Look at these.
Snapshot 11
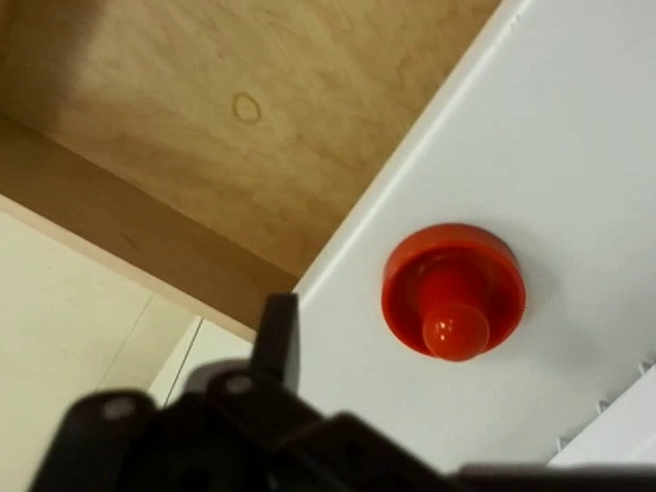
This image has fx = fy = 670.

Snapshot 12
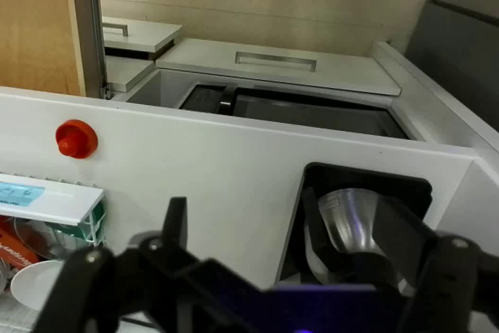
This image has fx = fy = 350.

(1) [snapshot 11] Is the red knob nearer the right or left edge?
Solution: Right
